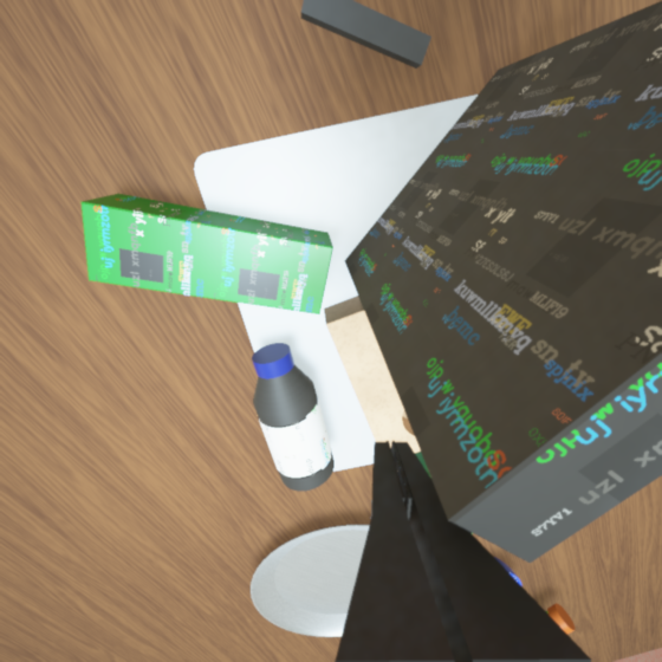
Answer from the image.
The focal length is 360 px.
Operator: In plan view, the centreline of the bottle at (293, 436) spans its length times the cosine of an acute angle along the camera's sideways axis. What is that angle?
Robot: 79 degrees
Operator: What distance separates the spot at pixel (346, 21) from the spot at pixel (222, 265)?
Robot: 153mm
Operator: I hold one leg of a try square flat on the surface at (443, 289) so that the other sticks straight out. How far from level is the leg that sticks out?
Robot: 0 degrees
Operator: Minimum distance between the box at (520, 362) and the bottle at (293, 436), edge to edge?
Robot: 74mm
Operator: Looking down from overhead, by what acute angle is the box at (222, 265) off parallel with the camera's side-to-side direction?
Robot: 11 degrees
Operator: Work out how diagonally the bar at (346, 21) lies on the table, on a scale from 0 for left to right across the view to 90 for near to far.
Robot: 18 degrees
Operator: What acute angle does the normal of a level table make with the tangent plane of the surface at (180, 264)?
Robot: 90 degrees
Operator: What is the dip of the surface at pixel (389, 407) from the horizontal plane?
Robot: 0 degrees
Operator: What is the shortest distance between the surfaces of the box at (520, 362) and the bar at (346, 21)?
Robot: 40mm
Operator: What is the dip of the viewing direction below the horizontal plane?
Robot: 63 degrees
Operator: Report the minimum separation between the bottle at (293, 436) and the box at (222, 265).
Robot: 40mm
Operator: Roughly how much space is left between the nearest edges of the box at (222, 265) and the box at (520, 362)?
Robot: 16mm
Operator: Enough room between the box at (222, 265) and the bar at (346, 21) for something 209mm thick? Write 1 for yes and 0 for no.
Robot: 0
